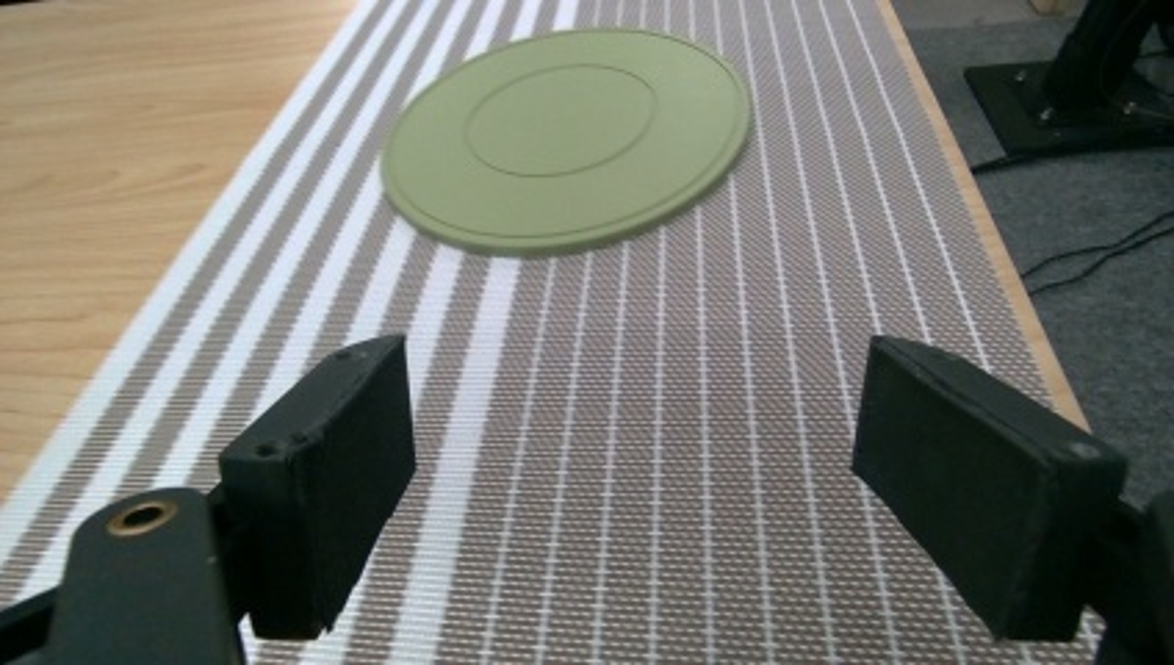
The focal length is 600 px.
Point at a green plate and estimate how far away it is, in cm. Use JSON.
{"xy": [566, 134], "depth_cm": 25.4}
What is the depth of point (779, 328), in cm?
18.2
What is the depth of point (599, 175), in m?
0.234
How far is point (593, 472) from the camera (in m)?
0.163
